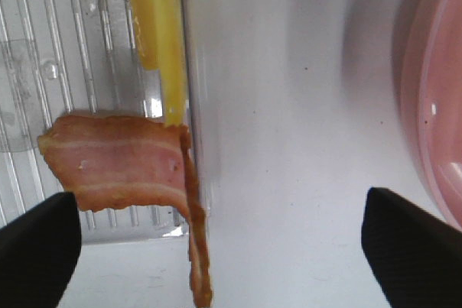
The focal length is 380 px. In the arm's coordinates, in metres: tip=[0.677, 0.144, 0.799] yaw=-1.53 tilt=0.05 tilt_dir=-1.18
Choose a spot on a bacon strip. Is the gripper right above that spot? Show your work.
Bacon strip: pixel (118, 161)
Going straight down, the gripper lands at: (212, 134)
Offset right in the picture ≈ -0.044 m
Offset up in the picture ≈ -0.011 m
Picture right, in the arm's axes = (cos(yaw), sin(yaw)) = (cos(-1.53), sin(-1.53)) = (0.041, -0.999)
Picture up, in the arm's axes = (-sin(yaw), cos(yaw)) = (0.999, 0.041)
Move = offset right · picture right + offset up · picture up = -0.044 · (0.041, -0.999) + (-0.011) · (0.999, 0.041) = (-0.013, 0.044) m
New position = tip + move = (0.677, 0.144) + (-0.013, 0.044) = (0.664, 0.188) m
Length of the move = √((-0.013)² + 0.044²) = 0.046 m
Lined up (within 0.02 m)? 0.046 ≥ 0.02, so no
